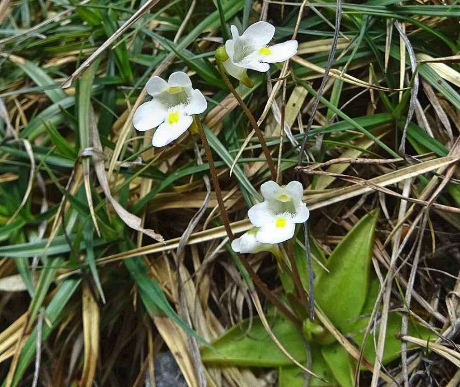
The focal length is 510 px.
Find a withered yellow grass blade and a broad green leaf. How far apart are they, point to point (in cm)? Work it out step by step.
Withered yellow grass blade: at (342, 76), depth ≈ 10.7 cm
Broad green leaf: at (348, 273), depth ≈ 10.6 cm
Offset in the image plane ≈ 4.1 cm
Depth offset = 10.7 - 10.6 = 0.1 cm
Straight-line distance = sqrt(offset in the image plane^2 + depth offset^2) = sqrt(4.1^2 + 0.1^2) = 4.1 cm
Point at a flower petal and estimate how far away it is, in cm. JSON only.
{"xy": [171, 130], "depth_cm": 8.8}
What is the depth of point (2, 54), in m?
0.135
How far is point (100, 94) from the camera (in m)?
0.125
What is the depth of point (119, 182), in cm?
12.3
